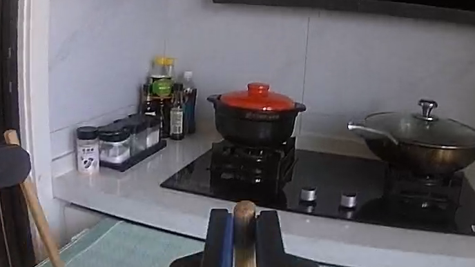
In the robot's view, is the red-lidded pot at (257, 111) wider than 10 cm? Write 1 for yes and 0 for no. 1
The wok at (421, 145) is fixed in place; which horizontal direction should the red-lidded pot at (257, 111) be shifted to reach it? right
